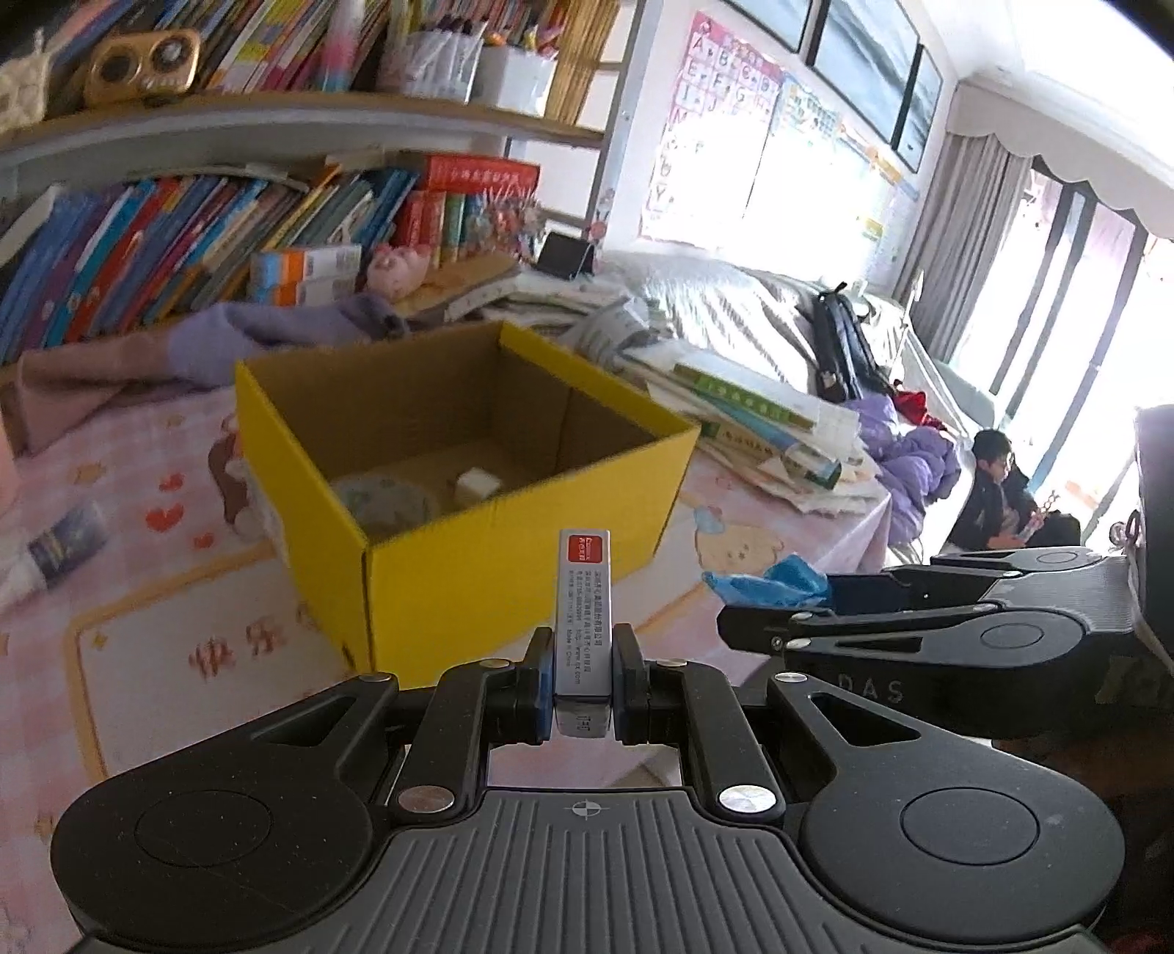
distance from camera to the small white block @ (x=475, y=485):
40.9 centimeters
viewer distance to the small flat box @ (x=583, y=613):
13.7 centimeters
grip width for the small flat box @ (x=583, y=613):
1.4 centimeters
